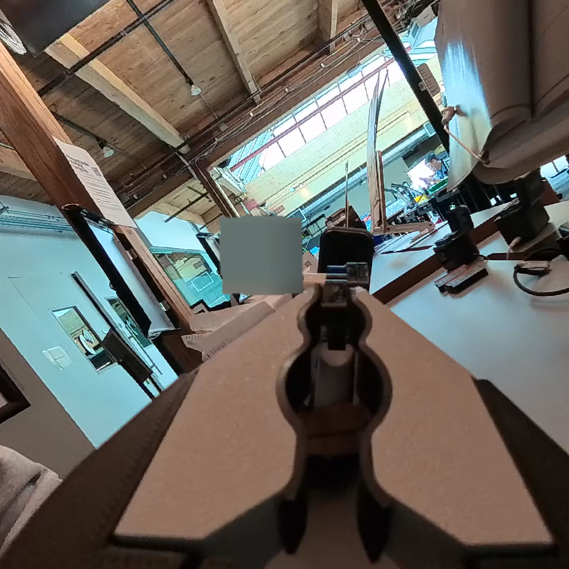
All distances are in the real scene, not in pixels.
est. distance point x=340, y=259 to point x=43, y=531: 32cm
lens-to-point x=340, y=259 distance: 37cm
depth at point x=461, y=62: 30cm
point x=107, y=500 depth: 7cm
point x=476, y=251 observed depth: 73cm
